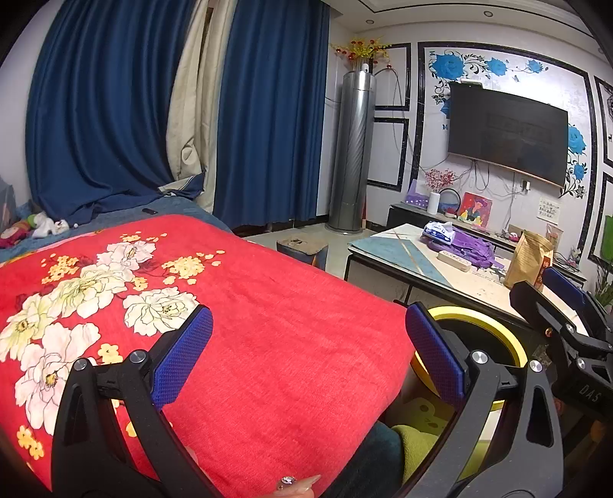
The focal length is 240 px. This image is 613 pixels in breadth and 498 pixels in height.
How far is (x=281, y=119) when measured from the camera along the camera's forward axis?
192.5 centimetres

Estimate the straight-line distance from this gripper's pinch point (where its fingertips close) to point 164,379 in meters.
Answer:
0.086

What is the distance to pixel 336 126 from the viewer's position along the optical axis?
7.972ft

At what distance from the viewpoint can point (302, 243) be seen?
1510 millimetres

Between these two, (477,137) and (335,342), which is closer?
(335,342)

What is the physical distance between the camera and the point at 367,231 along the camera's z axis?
2662mm

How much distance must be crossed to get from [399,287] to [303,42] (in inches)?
92.25

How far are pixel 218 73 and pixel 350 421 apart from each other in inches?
79.09

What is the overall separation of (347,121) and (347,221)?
108.4 centimetres

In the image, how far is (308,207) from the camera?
8.075 feet

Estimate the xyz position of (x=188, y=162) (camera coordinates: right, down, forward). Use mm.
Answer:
(-822, -563, 1427)

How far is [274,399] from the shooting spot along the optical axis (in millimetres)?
176

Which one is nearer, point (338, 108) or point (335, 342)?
point (335, 342)

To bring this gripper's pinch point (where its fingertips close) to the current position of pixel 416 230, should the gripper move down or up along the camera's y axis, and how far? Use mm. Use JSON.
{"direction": "up", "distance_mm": 119}

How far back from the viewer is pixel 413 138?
2.098m

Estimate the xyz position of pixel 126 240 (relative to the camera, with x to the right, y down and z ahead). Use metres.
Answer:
(-0.421, -0.007, 0.435)

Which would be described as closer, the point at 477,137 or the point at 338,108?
the point at 477,137

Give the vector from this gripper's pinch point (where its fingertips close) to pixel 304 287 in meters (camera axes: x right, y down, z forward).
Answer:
(-0.004, 0.034, 0.242)

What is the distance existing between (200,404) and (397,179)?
2578 millimetres

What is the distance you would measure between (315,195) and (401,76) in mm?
1725

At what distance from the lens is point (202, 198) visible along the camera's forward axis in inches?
67.20

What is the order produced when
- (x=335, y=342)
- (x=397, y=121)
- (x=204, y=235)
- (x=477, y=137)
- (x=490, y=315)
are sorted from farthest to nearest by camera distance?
(x=397, y=121)
(x=477, y=137)
(x=490, y=315)
(x=204, y=235)
(x=335, y=342)

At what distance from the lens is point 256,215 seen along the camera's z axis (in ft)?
6.962

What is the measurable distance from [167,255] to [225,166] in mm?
1552

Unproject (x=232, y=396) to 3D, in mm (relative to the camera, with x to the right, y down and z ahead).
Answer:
(-66, 136, 172)

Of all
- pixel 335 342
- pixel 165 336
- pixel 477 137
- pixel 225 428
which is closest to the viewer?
pixel 165 336

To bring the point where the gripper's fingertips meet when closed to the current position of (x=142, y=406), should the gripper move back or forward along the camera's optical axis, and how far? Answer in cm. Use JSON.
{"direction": "back", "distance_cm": 9.0}
